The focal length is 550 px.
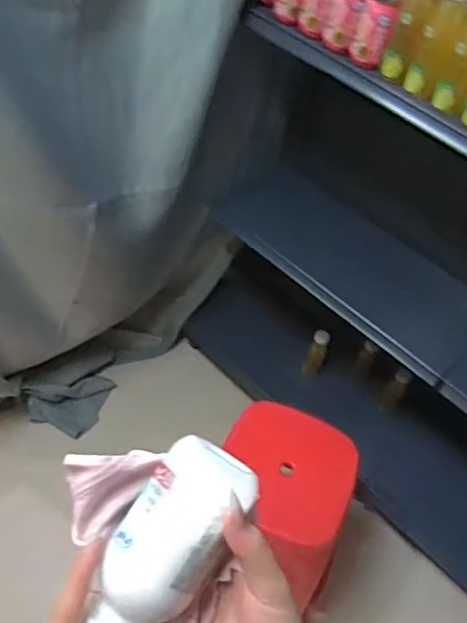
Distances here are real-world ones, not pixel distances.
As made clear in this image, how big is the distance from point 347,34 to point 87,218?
58.3cm

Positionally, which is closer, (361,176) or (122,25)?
(122,25)

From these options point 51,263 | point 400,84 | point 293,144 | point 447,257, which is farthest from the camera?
point 293,144

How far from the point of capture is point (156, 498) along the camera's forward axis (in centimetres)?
31.2

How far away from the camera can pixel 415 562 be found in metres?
1.509

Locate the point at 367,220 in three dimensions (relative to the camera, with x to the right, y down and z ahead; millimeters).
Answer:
(355, -238, 1429)

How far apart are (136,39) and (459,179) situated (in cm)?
75.1

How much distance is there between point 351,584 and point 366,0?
142.7cm

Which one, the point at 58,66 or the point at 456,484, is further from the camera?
the point at 456,484

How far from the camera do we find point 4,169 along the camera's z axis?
3.221 feet

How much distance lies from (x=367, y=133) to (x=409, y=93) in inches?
17.93

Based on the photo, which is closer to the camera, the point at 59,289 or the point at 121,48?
the point at 121,48

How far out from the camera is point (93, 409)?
1.631 metres

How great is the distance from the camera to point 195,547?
300 millimetres

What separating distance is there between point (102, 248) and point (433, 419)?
1003 mm

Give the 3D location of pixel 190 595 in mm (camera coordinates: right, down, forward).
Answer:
(-24, 165, 318)

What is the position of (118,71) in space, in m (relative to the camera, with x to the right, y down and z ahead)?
(-0.197, -0.416, 0.982)

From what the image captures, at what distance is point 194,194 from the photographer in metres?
1.416

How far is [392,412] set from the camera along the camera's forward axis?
60.69 inches

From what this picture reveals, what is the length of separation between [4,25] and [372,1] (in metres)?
0.568

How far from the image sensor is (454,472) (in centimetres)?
148.3

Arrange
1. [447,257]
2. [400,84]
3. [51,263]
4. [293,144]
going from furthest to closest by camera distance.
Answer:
1. [293,144]
2. [447,257]
3. [51,263]
4. [400,84]

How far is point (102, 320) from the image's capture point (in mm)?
1493
